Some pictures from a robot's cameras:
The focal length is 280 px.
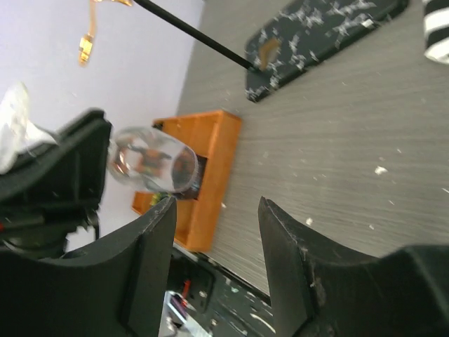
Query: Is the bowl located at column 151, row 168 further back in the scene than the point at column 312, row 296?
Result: yes
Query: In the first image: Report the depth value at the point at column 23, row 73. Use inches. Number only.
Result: 24.4
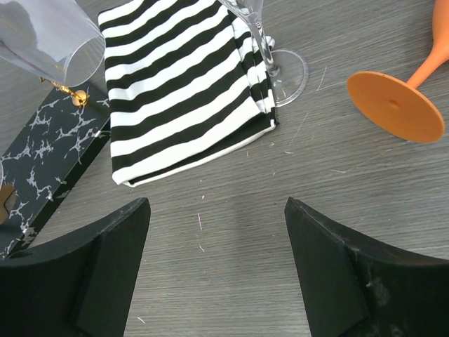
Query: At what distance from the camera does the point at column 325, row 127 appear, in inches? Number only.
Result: 10.0
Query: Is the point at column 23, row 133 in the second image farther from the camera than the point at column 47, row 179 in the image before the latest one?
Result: yes
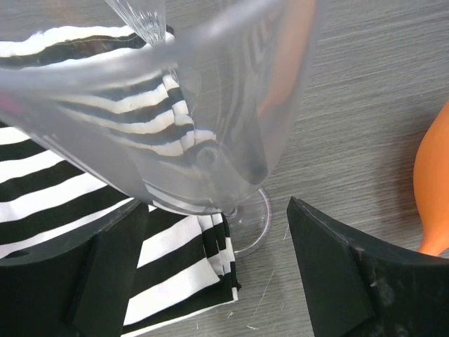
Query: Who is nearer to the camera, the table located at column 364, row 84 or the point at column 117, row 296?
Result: point at column 117, row 296
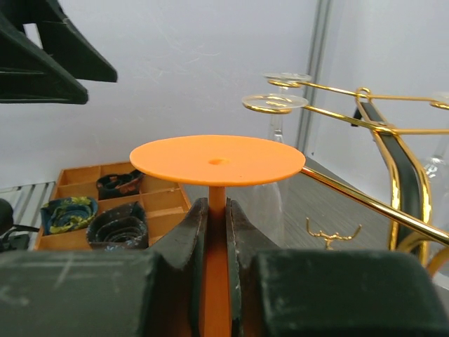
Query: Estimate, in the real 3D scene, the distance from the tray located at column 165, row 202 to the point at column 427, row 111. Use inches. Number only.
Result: 21.8
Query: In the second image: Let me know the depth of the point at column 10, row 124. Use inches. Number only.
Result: 18.0
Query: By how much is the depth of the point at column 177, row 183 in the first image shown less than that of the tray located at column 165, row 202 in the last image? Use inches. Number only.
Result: 10.1
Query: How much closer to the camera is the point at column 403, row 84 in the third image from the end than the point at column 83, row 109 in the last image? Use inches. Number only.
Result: 18.5
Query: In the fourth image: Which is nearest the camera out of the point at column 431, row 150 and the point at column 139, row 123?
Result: point at column 431, row 150
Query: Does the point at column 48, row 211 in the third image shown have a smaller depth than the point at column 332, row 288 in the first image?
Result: no
